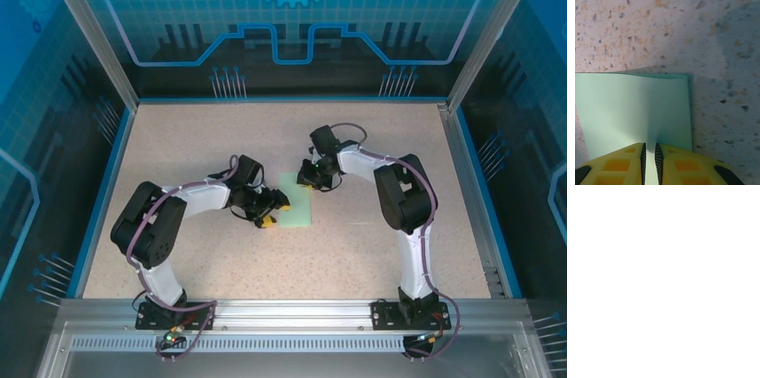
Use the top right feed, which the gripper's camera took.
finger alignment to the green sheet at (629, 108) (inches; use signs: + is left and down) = (+0.5, -0.9)
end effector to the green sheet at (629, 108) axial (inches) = 0.5
